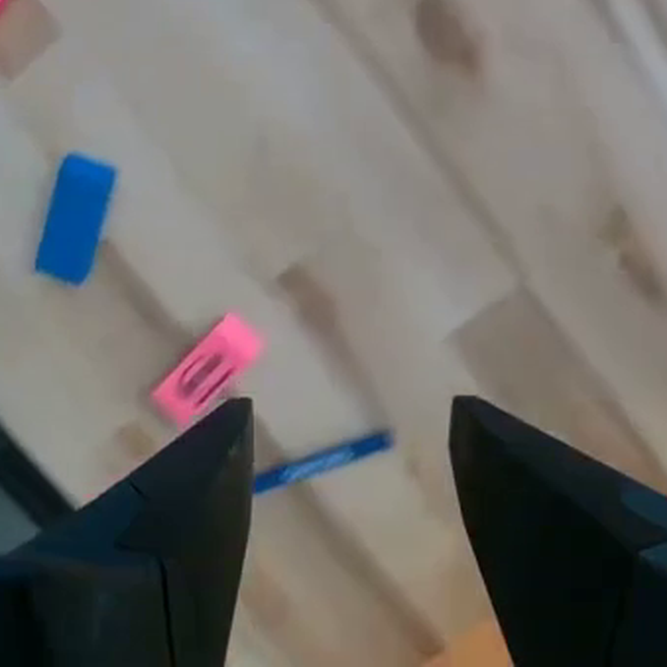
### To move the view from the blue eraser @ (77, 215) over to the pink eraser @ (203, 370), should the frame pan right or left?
right

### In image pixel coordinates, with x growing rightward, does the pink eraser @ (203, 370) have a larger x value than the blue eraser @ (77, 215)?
yes

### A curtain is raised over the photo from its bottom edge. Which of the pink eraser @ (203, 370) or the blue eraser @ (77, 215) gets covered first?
the pink eraser

